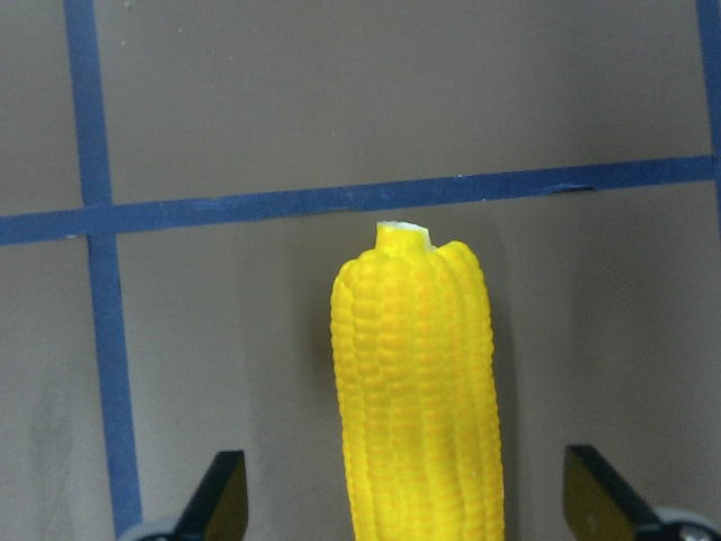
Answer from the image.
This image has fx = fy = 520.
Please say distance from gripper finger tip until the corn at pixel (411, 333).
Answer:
The corn at pixel (411, 333) is located 4cm from the end effector's fingertips.
